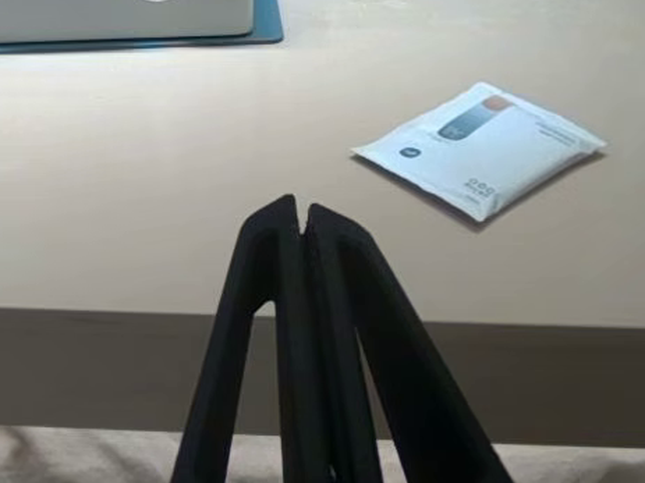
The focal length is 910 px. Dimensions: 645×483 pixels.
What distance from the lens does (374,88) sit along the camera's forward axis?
0.627 m

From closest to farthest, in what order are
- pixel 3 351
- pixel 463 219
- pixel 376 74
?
pixel 3 351, pixel 463 219, pixel 376 74

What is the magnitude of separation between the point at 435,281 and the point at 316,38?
0.283 meters

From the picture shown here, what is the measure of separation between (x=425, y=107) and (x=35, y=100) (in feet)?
0.855

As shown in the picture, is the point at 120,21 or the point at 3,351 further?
the point at 120,21

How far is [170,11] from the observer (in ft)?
2.154

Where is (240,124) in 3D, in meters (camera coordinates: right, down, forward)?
(-0.056, -0.076, 0.585)

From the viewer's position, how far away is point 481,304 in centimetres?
45.9

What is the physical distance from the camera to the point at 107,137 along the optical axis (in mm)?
567

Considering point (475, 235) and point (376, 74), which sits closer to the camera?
point (475, 235)

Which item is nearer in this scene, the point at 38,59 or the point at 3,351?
the point at 3,351

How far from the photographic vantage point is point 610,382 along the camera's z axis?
1.560 ft

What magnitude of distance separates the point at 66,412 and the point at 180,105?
0.223 meters

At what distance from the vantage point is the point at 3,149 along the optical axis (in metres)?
0.551

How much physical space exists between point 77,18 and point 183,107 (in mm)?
124

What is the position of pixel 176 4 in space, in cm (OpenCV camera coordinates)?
(-10.9, -17.2, 65.4)

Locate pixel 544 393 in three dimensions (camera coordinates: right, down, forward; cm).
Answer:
(11.1, 7.8, 47.9)

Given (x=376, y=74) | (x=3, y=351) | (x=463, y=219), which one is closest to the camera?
(x=3, y=351)

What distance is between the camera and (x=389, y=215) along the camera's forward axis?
1.691 feet

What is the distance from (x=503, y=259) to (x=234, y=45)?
0.288 metres

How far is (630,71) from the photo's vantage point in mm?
656

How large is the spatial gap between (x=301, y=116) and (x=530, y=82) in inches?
6.44

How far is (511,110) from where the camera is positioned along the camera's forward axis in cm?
59.4
